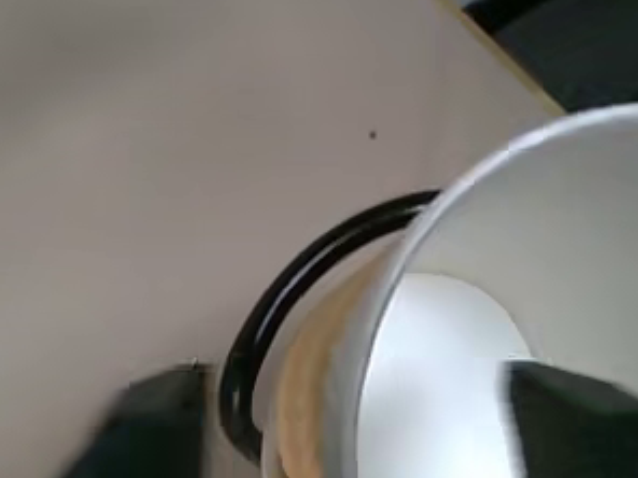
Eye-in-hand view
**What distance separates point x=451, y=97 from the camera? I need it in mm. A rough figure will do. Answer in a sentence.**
It's 308 mm away.

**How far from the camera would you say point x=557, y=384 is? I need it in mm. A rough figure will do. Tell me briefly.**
Around 94 mm.

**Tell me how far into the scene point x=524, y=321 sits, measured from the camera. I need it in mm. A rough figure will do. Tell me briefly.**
166 mm from the camera.

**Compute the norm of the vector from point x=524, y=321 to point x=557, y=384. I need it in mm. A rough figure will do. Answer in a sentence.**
I get 73 mm.

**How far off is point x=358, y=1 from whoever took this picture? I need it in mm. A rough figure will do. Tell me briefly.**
Depth: 336 mm.

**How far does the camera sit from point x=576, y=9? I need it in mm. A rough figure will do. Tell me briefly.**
Roughly 1042 mm from the viewpoint.

